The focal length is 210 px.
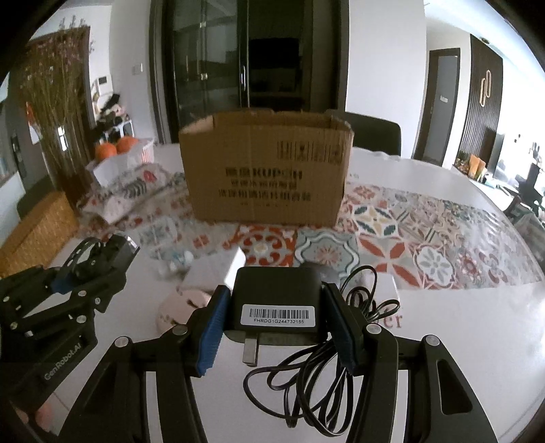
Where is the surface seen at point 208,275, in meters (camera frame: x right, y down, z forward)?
(-0.072, 0.043, 0.213)

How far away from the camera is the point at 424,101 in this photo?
2.29 metres

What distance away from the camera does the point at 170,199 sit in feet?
1.31

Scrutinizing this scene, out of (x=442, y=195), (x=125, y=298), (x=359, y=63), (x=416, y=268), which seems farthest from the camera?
(x=359, y=63)

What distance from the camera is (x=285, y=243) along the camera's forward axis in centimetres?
29.9

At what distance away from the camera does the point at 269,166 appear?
0.26m

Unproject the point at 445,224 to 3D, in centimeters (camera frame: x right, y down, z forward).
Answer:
(36.2, -2.3, 33.9)

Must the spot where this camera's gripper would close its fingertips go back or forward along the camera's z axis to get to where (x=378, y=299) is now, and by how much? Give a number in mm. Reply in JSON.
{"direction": "forward", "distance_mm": 64}

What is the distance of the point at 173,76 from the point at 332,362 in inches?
81.11

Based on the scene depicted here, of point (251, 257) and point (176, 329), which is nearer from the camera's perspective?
point (176, 329)

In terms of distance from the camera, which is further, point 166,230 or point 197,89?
point 197,89

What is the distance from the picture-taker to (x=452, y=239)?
0.30 m

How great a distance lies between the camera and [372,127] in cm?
75.8

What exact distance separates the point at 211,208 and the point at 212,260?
11.6 centimetres

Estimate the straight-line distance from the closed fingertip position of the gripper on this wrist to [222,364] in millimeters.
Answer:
111

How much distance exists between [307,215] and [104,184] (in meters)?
0.41

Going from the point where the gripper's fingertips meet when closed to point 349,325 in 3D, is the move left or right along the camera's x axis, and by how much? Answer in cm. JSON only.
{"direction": "right", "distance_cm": 2.9}

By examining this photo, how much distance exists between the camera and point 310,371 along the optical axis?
96 millimetres

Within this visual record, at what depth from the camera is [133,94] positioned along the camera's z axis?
1.26 metres

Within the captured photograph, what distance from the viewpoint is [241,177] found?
27.8 centimetres

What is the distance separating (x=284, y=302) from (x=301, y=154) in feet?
0.66

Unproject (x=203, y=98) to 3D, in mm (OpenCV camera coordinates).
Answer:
(-607, -1140, 1412)

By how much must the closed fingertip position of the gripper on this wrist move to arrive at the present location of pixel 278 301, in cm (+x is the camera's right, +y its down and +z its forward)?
(0.0, -0.2, -2.5)

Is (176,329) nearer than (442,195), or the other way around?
(176,329)

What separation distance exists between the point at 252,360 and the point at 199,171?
25.6cm

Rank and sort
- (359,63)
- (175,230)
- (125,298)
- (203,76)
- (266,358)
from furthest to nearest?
(203,76) → (359,63) → (175,230) → (125,298) → (266,358)

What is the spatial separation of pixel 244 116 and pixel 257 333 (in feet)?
1.19
